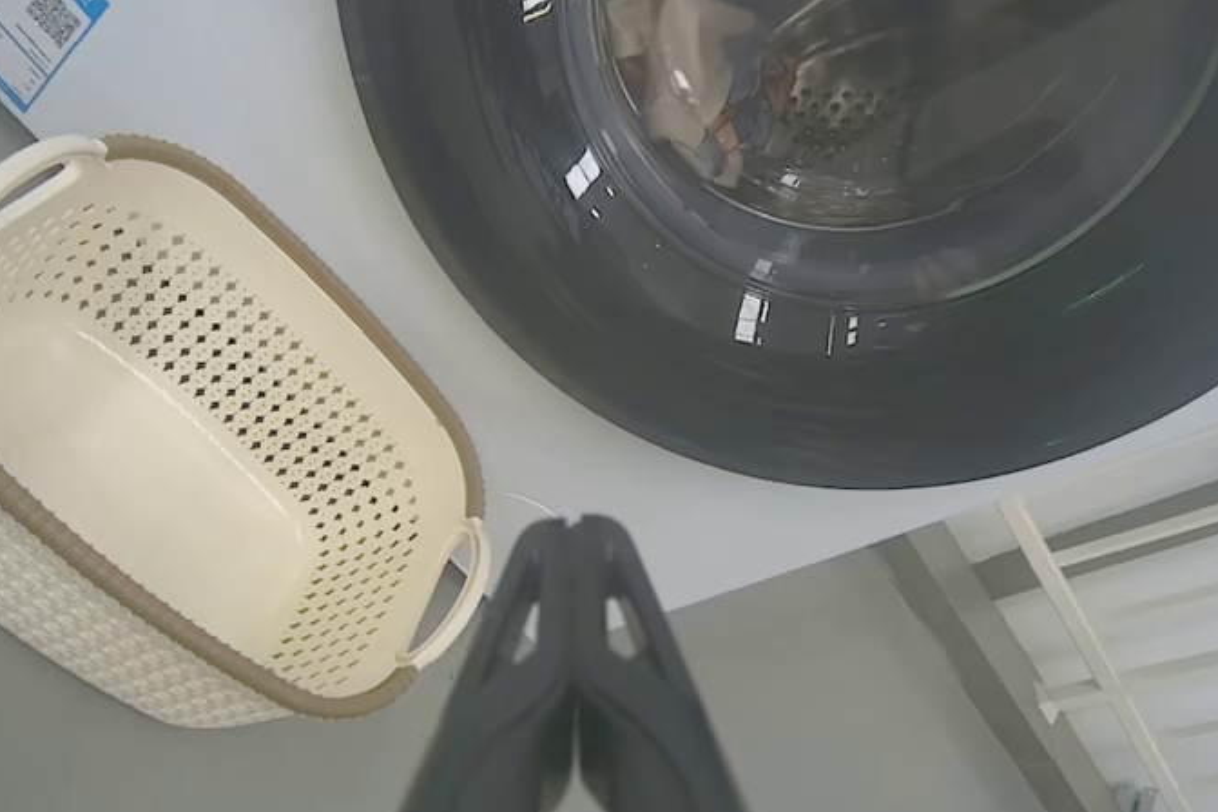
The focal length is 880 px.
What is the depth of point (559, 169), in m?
0.426
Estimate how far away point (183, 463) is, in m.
0.526
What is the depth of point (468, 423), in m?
0.555
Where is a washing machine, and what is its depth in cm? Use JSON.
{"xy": [892, 120], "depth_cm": 45.3}
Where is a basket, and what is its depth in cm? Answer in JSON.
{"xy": [158, 446], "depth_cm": 51.7}
